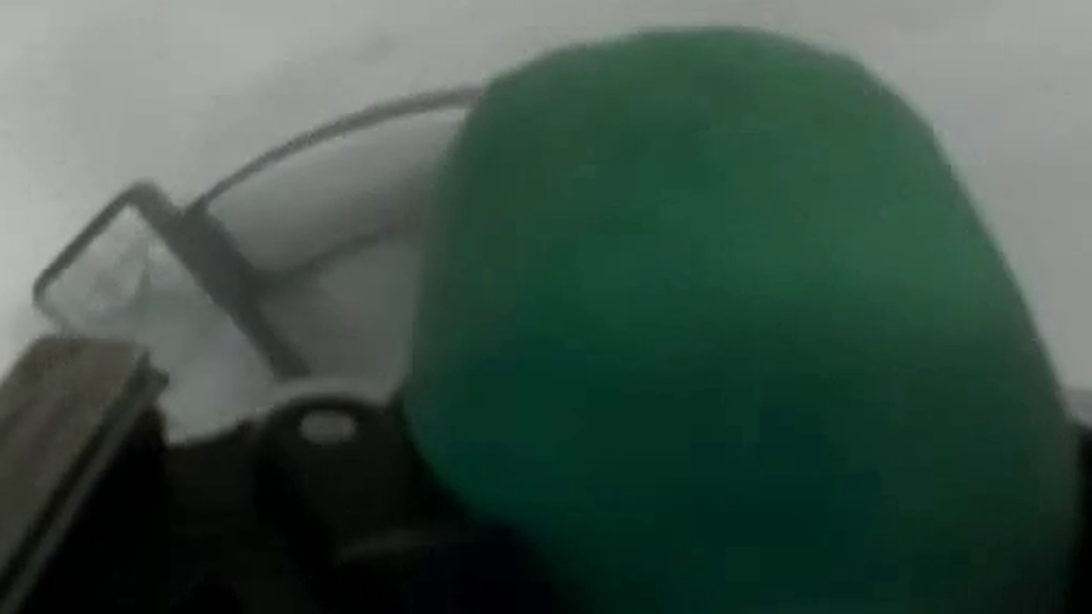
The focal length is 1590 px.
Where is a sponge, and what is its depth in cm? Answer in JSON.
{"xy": [734, 395], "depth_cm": 12.2}
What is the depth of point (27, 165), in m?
0.215
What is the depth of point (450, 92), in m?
0.203
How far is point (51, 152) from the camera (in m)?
0.214
